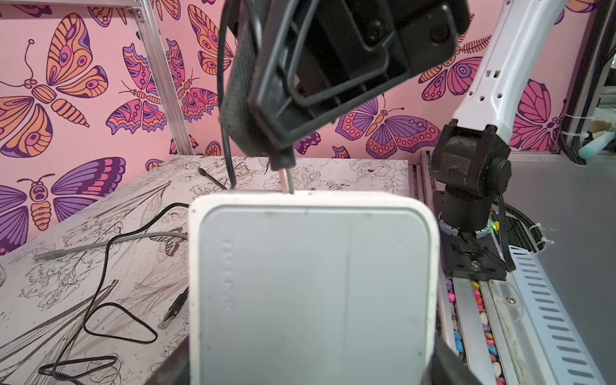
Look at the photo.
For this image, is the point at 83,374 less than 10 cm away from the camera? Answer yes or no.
No.
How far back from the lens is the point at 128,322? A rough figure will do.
Looks like 35 cm.
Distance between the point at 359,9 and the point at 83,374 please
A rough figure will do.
Somewhere around 41 cm.
